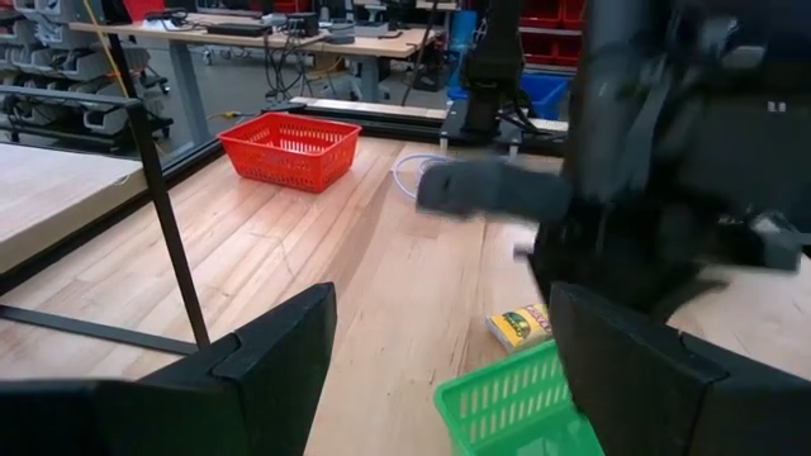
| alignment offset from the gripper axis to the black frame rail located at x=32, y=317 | 31.1 centimeters to the left; 11.9 centimeters down |
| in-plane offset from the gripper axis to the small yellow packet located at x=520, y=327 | 7.1 centimeters to the right; 11.4 centimeters down |
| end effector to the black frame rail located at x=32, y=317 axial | 18.3 centimeters |
